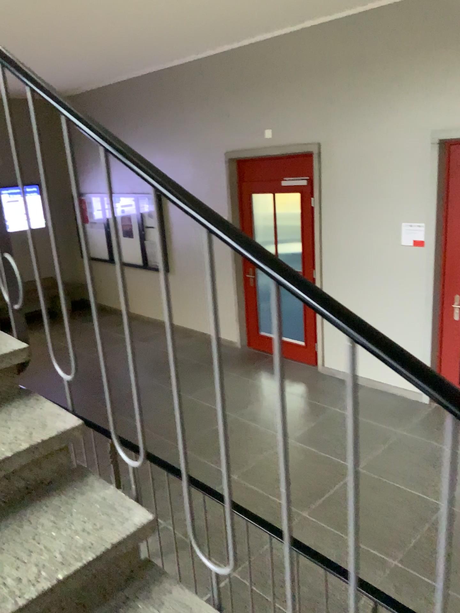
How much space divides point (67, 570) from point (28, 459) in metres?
0.34

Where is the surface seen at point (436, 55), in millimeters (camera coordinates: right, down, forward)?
(1666, -1970, 4117)

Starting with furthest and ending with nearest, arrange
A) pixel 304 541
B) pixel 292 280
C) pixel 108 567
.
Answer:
pixel 304 541
pixel 108 567
pixel 292 280

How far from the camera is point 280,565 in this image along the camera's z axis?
2.96m

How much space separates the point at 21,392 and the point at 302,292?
1.12 metres

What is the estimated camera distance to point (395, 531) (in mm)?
3227

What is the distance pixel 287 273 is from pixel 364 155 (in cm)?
433

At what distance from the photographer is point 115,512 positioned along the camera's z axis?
4.12 ft

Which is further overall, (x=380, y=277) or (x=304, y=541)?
(x=380, y=277)

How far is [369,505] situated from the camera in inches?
139

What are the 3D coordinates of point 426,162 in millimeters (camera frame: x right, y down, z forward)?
(1680, -1165, 4352)

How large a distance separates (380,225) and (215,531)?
3067 mm

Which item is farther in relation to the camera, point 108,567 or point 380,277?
point 380,277

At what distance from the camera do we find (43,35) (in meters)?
4.24

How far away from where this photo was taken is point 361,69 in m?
4.63

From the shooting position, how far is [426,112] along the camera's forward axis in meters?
4.27

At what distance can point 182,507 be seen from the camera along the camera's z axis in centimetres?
242

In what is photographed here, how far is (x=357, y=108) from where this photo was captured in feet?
15.5

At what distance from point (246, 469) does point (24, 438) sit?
269cm

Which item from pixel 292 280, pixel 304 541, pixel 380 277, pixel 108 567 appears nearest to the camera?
pixel 292 280

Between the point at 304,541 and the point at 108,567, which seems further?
the point at 304,541

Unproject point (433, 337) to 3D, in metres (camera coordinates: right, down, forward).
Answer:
(1.86, 0.35, 4.66)

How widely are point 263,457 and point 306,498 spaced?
547 millimetres
